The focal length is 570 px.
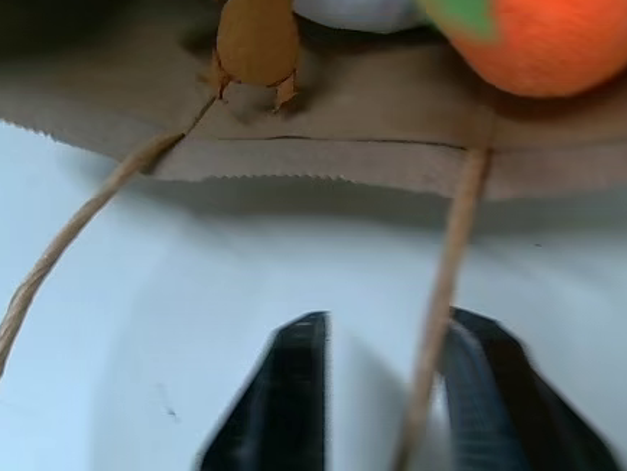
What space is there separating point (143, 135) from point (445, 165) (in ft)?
0.25

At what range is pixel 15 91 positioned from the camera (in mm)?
139

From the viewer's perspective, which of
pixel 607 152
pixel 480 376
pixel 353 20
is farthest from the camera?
pixel 353 20

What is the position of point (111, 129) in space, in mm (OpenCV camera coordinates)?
(-49, -26, 142)

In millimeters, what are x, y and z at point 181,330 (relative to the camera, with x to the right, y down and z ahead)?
(-34, 24, 146)

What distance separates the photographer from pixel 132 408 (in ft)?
0.44

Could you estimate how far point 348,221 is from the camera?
0.496 ft

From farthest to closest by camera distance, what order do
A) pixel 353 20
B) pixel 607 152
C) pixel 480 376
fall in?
pixel 353 20 → pixel 607 152 → pixel 480 376

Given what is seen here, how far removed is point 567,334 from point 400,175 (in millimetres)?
49

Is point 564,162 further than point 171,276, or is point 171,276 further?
point 171,276

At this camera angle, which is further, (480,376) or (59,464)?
(59,464)

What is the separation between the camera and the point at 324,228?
0.15m

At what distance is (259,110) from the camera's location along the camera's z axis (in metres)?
0.15

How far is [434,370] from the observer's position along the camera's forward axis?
0.10 meters

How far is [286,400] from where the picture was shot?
73 mm

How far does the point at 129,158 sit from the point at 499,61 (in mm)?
84

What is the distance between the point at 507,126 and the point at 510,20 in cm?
2.4

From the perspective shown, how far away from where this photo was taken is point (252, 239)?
157 millimetres

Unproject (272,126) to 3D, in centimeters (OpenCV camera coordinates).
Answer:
(-1.0, -2.7, 14.2)

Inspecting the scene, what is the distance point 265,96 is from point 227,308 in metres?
0.06

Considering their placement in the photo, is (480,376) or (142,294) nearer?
(480,376)

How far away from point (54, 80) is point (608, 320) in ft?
0.47

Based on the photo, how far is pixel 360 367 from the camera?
0.399 feet
